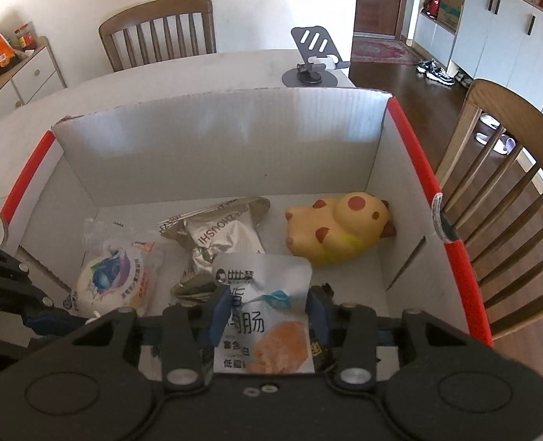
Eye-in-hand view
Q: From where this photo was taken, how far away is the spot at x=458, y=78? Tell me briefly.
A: From the lens, the spot at x=458, y=78 is about 184.9 cm away.
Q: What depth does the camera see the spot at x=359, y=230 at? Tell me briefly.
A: The spot at x=359, y=230 appears at a camera distance of 18.7 cm.
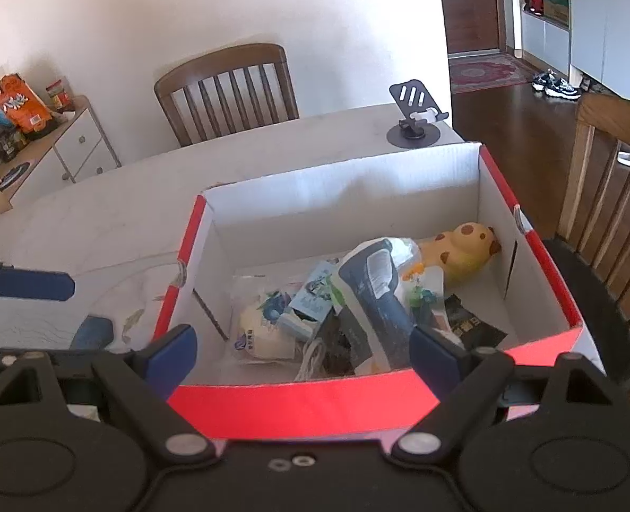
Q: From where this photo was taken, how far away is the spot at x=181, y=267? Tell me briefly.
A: From the lens, the spot at x=181, y=267 is about 31.2 cm away.
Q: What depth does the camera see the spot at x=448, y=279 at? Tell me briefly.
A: The spot at x=448, y=279 appears at a camera distance of 33.6 cm.
